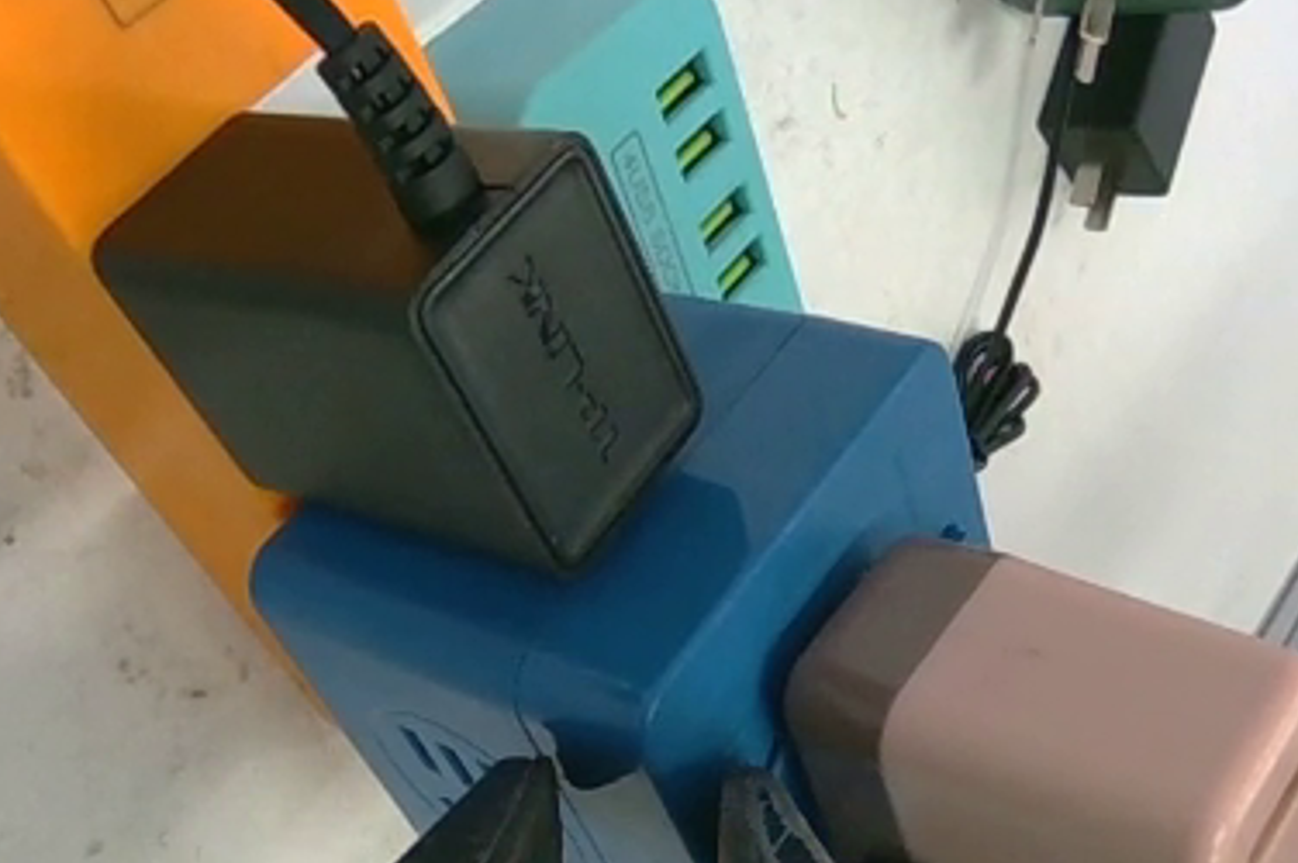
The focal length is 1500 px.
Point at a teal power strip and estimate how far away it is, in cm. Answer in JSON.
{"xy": [595, 50], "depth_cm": 20.0}
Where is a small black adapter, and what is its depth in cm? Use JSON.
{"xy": [440, 391], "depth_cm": 12.5}
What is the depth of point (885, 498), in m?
0.155
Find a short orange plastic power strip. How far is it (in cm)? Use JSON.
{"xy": [25, 32], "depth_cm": 13.6}
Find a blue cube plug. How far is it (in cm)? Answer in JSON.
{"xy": [612, 667], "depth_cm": 13.5}
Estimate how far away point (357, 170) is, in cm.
13.4
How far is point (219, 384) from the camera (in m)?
0.146
